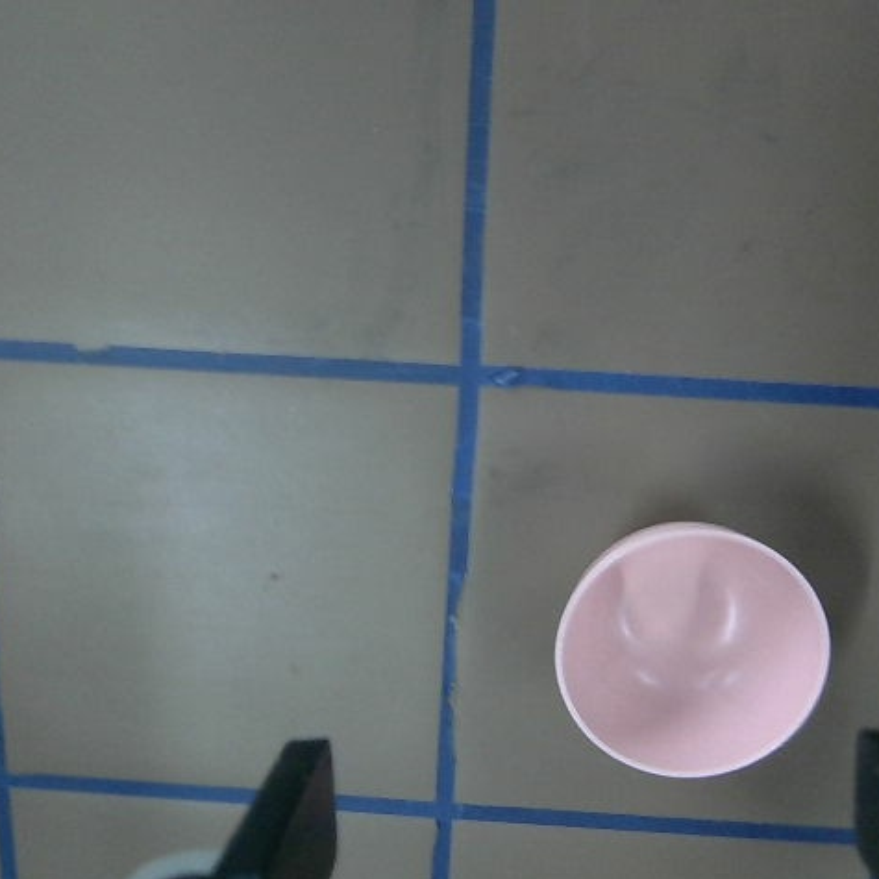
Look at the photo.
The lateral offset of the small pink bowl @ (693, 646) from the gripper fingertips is 7.0cm to the right.
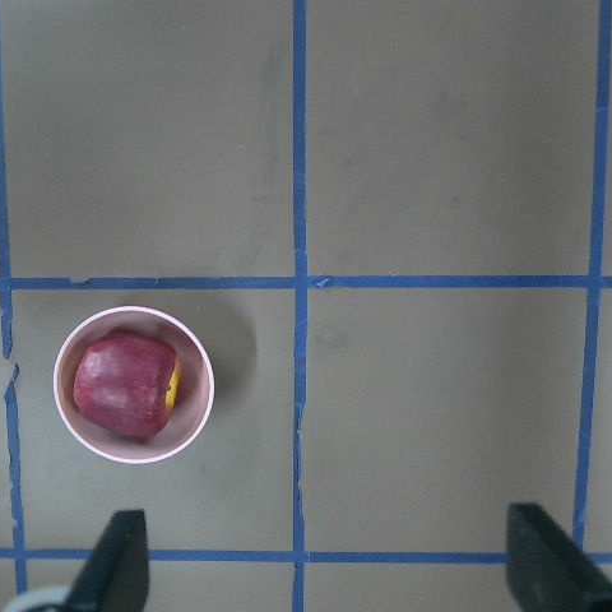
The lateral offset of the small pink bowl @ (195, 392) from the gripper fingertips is 8.2cm to the left.
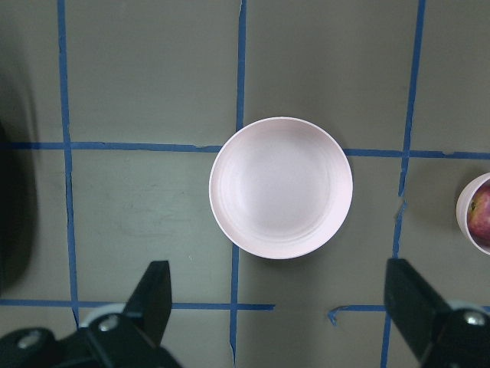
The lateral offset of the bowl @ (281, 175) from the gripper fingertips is 2.3cm to the right.
